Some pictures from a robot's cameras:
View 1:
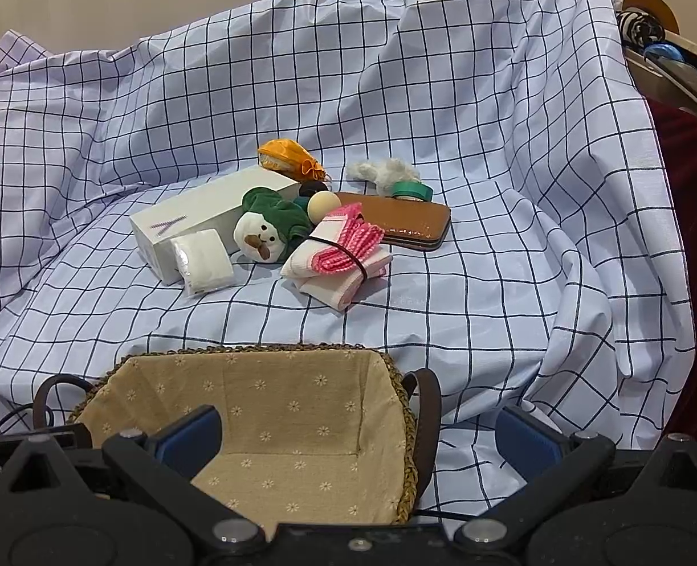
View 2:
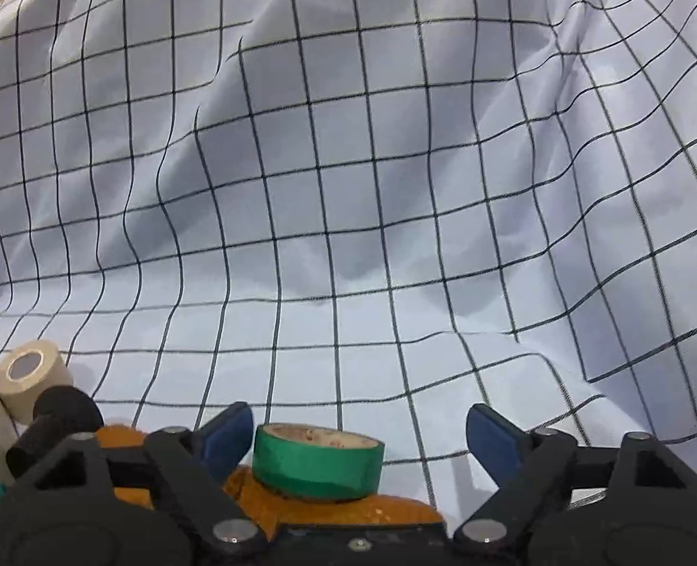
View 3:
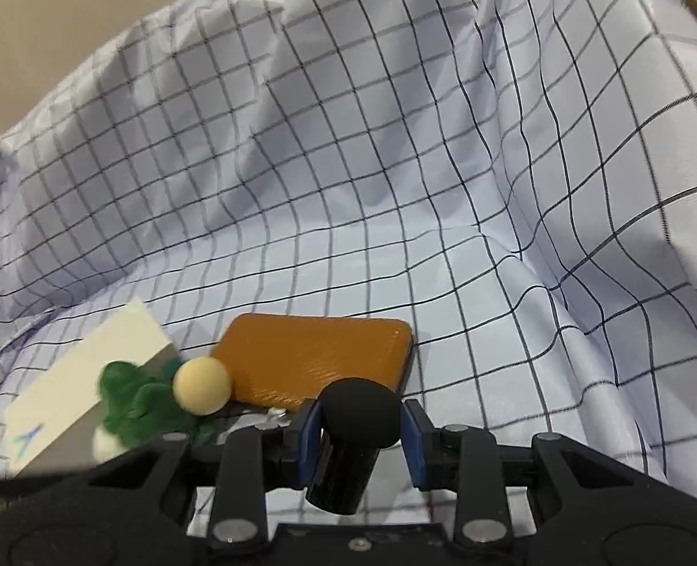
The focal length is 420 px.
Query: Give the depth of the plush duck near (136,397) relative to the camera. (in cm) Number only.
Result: 24.8
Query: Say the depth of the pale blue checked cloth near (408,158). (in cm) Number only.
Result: 37.3
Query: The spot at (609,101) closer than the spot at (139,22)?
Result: yes
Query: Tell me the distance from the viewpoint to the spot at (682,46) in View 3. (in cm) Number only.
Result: 12.7
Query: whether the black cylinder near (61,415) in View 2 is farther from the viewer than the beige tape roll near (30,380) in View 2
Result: no
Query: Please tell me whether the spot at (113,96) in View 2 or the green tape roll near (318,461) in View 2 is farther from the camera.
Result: spot at (113,96) in View 2
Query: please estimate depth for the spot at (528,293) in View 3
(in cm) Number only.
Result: 25.2
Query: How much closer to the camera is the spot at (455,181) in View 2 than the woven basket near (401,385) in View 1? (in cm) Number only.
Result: 3.8
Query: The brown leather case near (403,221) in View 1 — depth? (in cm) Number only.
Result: 45.0
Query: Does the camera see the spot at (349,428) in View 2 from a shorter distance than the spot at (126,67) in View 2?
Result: yes
